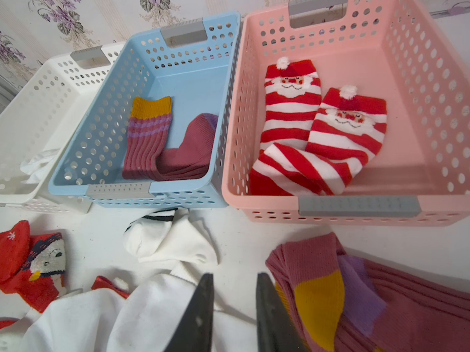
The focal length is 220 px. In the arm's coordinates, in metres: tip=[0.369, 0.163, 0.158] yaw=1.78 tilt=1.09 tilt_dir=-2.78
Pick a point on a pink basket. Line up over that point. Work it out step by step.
Pink basket: pixel (445, 170)
Going straight down, the gripper lands at: (274, 307)
Offset right in the image ≈ 0.176 m
Offset up in the image ≈ 0.103 m
Image right, in the arm's axes = (cos(yaw), sin(yaw)) = (cos(1.78), sin(1.78)) = (-0.208, 0.978)
Image up, in the arm's axes = (-sin(yaw), cos(yaw)) = (-0.978, -0.208)
Move = offset right * image right + offset up * image up = 0.176 * (-0.208, 0.978) + 0.103 * (-0.978, -0.208) = (-0.137, 0.151) m
Target = tip + move = (0.369, 0.163) + (-0.137, 0.151) = (0.232, 0.314) m
Distance to move = sqrt((-0.137)^2 + 0.151^2) = 0.204 m
Lined up to begin with (within 0.02 m)? 0.204 >= 0.02, so no
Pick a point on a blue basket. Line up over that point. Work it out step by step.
Blue basket: pixel (185, 71)
Going straight down, the gripper lands at: (274, 307)
Offset right in the image ≈ -0.137 m
Offset up in the image ≈ 0.376 m
Image right, in the arm's axes = (cos(yaw), sin(yaw)) = (cos(1.78), sin(1.78)) = (-0.208, 0.978)
Image up, in the arm's axes = (-sin(yaw), cos(yaw)) = (-0.978, -0.208)
Move = offset right * image right + offset up * image up = -0.137 * (-0.208, 0.978) + 0.376 * (-0.978, -0.208) = (-0.339, -0.212) m
Target = tip + move = (0.369, 0.163) + (-0.339, -0.212) = (0.030, -0.049) m
Distance to move = sqrt((-0.339)^2 + (-0.212)^2) = 0.400 m
Lined up to begin with (within 0.02 m)? 0.400 >= 0.02, so no
